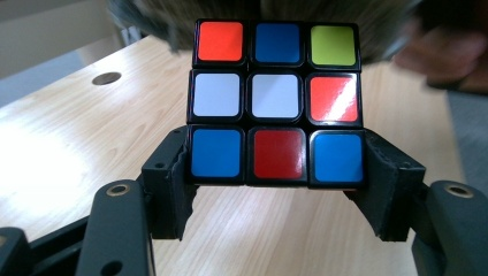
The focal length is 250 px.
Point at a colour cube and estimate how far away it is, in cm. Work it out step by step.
Location: (275, 110)
Edges: (188, 101), (361, 106)
Size in pixels = √((361 - 188)² + (106 - 101)²) = 173 px
True size ≈ 6.1 cm
Distance = focal length × true size / size in pixels = 250 × 6.1 / 173 = 8.8 cm
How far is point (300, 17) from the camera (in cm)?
9.4
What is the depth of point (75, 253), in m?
0.063
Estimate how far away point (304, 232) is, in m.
0.202
